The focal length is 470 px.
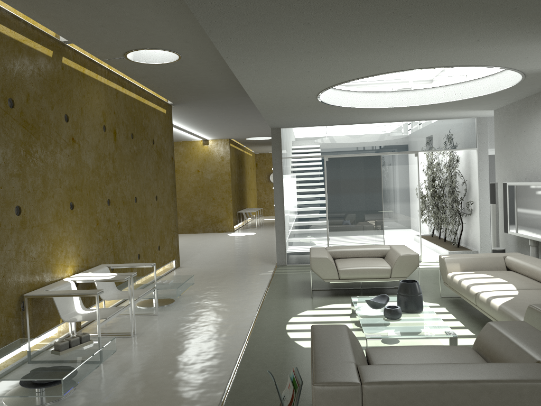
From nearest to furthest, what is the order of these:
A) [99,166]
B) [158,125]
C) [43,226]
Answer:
[43,226]
[99,166]
[158,125]

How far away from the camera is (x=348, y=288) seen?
6.93 metres

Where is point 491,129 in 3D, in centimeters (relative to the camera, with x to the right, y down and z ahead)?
(418, -139, 886)

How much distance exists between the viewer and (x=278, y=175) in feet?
30.2

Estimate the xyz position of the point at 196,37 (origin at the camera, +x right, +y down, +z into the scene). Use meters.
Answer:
(-0.84, -1.88, 5.33)

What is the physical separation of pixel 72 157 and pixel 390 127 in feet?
19.3

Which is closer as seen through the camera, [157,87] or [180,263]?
[157,87]

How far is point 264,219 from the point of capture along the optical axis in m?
22.1

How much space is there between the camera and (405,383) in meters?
2.32

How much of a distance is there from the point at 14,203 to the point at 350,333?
325cm

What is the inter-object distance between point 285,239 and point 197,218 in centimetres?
793

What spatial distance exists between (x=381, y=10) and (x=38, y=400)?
12.4 ft

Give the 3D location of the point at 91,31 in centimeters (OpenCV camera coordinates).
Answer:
(-191, -182, 498)

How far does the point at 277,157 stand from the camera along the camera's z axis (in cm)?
919

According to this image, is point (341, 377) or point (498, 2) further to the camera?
point (498, 2)

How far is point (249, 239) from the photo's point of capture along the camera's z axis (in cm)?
1400

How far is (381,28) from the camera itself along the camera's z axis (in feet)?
11.3

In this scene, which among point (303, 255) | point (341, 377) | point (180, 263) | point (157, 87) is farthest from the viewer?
point (180, 263)

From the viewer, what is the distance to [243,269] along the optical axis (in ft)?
29.5

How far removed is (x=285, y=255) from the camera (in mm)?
9249

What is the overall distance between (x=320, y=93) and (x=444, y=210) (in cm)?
572

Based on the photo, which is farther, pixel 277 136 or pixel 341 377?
pixel 277 136

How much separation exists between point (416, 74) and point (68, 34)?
4307 mm
